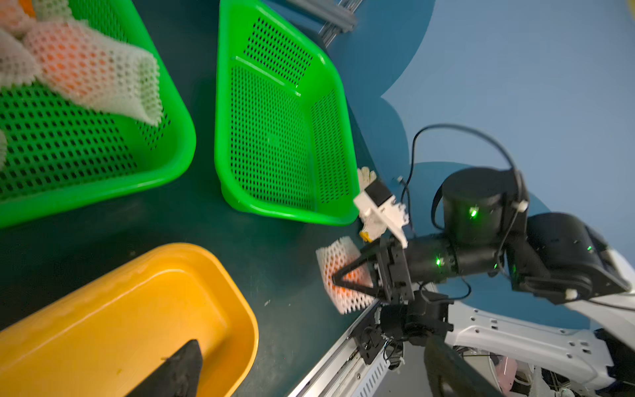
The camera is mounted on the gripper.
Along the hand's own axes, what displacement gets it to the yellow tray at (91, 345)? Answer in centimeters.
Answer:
22.3 to the left; 12.3 down; 7.9 forward
